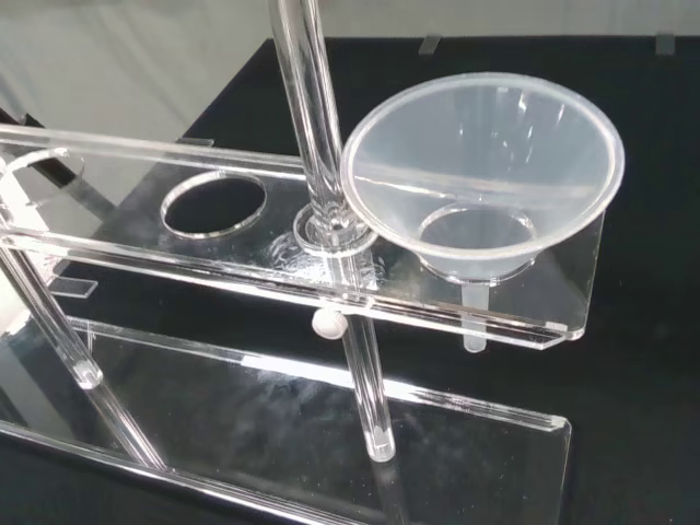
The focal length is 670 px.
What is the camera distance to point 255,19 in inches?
35.62

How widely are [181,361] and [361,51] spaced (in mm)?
447

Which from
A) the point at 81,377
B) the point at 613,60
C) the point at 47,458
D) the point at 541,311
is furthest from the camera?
the point at 613,60

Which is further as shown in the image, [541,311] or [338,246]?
[338,246]

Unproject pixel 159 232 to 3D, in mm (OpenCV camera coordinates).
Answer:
(-79, -13, 274)

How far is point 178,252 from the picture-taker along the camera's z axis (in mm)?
263

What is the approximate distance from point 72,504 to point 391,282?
26.6cm

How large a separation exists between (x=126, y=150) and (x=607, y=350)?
301 millimetres

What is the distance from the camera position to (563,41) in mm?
709

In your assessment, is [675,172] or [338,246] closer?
[338,246]

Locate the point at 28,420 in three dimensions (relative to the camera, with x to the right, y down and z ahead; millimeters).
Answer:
(-210, 102, 437)

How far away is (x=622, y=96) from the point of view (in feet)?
2.022

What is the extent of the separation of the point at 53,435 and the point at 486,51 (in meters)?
0.551

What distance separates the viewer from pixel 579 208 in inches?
8.10

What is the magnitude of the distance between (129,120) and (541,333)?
99.5 cm

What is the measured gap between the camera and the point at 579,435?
37.5 cm

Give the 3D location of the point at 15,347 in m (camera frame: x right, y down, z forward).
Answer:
(-0.243, 0.061, 0.486)

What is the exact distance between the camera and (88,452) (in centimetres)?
41.2

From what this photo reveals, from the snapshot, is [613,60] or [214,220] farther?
[613,60]

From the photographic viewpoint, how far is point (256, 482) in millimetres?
379

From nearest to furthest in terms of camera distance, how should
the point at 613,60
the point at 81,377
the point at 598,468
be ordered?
1. the point at 598,468
2. the point at 81,377
3. the point at 613,60

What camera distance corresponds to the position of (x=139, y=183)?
30.2 centimetres

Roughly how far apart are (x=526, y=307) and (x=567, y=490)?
0.177 m
